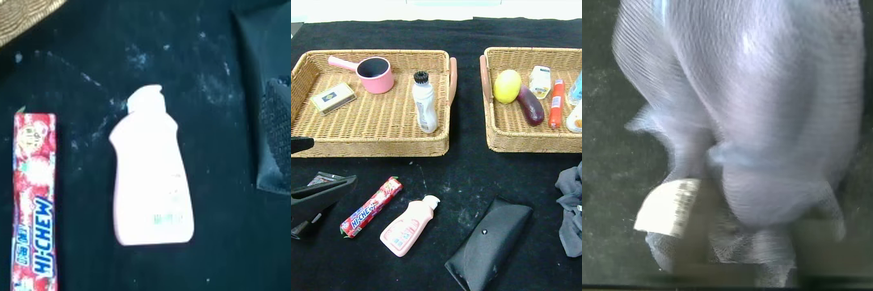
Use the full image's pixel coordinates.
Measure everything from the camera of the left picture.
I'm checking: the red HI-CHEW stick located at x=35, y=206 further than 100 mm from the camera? Yes
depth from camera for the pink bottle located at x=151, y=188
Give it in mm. 289 mm
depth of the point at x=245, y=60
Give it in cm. 36.7 cm
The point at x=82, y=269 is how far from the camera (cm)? 28.9 cm
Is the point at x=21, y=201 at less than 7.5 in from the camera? No
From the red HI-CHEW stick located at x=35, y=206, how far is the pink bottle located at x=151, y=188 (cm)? 8.0 cm
